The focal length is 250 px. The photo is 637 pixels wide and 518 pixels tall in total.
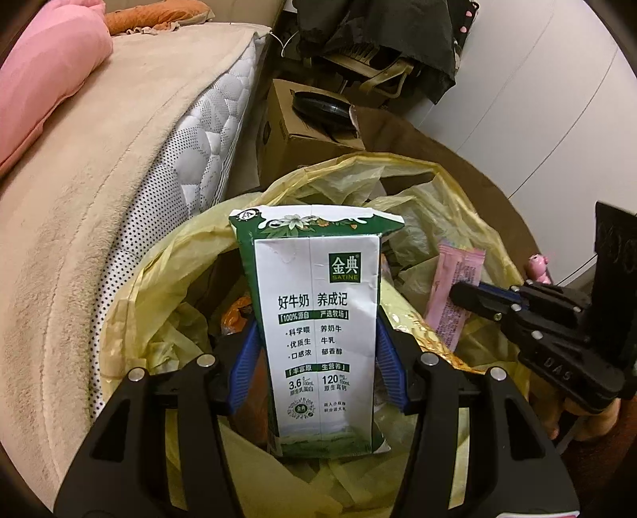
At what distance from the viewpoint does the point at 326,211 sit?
0.112 metres

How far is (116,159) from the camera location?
0.354 feet

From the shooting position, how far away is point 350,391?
0.102 m

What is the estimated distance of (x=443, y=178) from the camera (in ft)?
0.595

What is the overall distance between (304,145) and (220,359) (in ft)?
1.979

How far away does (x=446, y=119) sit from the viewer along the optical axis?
3.311 feet

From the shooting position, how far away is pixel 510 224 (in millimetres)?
338

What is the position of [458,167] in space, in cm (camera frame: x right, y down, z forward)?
(22.0, -13.4, 31.4)

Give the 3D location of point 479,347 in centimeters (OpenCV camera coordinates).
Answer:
(11.9, 6.7, 13.9)

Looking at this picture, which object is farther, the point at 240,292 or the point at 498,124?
the point at 498,124

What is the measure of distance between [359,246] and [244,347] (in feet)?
0.206

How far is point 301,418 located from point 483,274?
0.167 m

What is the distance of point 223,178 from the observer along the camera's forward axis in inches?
9.08

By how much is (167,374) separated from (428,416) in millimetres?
89

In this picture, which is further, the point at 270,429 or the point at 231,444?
the point at 270,429

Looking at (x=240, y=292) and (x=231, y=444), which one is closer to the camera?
(x=231, y=444)

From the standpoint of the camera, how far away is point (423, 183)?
18.8 centimetres
